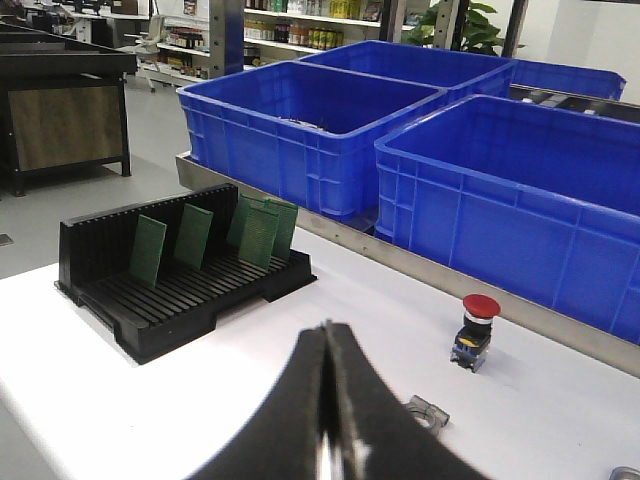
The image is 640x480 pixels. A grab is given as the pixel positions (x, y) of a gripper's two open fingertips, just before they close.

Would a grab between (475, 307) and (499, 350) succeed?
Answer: Yes

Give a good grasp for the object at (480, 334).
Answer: [[448, 319], [504, 336]]

